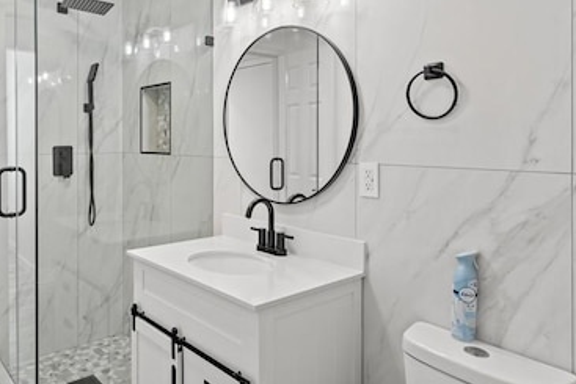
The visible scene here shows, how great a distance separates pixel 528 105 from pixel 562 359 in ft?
2.11

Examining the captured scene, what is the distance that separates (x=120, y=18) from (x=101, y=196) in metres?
0.88

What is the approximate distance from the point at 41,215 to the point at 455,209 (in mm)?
1537

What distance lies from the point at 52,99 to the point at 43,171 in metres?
0.30

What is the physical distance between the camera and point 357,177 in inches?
67.7

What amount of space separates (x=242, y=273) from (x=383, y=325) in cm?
56

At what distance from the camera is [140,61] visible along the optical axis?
2.24 meters

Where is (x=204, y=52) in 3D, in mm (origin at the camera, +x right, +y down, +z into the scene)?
(-409, -682, 2230)

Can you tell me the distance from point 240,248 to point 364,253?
0.55 m

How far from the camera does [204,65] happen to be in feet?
7.33

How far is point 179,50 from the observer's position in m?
2.26

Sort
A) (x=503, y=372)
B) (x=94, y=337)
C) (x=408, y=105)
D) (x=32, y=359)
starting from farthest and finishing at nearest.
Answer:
(x=94, y=337), (x=32, y=359), (x=408, y=105), (x=503, y=372)

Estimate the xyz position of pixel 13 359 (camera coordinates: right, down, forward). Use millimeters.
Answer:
(-1255, 767, 2061)

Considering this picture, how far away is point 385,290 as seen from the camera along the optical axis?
1.67 metres

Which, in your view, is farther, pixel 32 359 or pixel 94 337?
pixel 94 337

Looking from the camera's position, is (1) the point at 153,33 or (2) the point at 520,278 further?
(1) the point at 153,33

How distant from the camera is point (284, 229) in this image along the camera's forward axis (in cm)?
194

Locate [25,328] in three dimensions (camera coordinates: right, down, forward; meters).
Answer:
(-1.13, 0.59, 1.94)

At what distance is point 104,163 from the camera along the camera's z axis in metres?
2.11

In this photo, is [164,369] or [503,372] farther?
[164,369]

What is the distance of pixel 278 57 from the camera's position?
1.89m

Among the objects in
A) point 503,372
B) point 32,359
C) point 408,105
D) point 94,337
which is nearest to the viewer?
point 503,372

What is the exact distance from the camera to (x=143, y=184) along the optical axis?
7.56 feet
